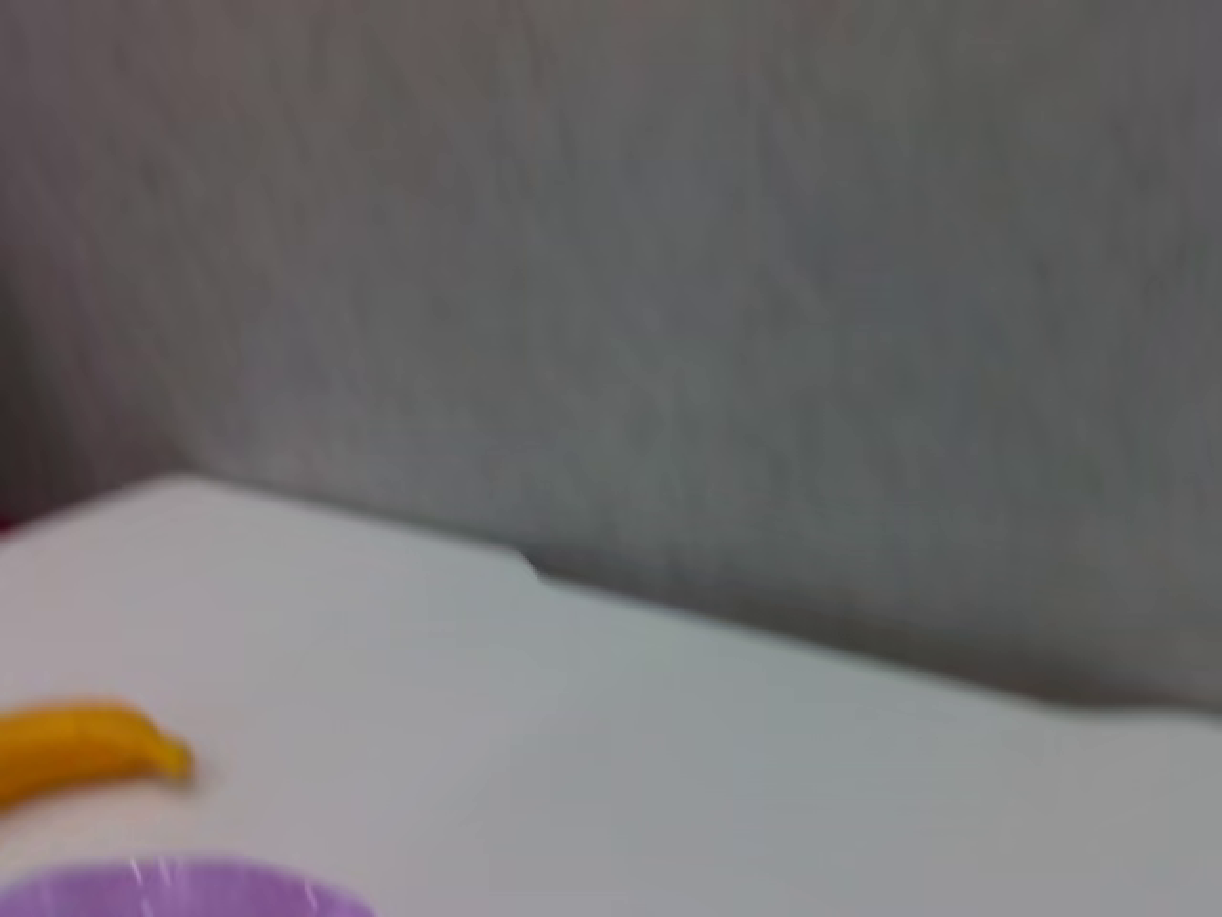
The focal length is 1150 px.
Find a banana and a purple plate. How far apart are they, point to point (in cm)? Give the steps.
Banana: pixel (58, 746), depth ≈ 52.8 cm
Purple plate: pixel (159, 887), depth ≈ 38.0 cm
Difference in the image plane ≈ 10.5 cm
Depth difference = 52.8 − 38.0 = 14.8 cm
Straight-line distance = √(difference in the image plane² + depth difference²) = √(10.5² + 14.8²) = 18.1 cm
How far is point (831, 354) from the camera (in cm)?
55.7
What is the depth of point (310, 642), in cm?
65.8
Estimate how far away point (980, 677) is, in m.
0.578
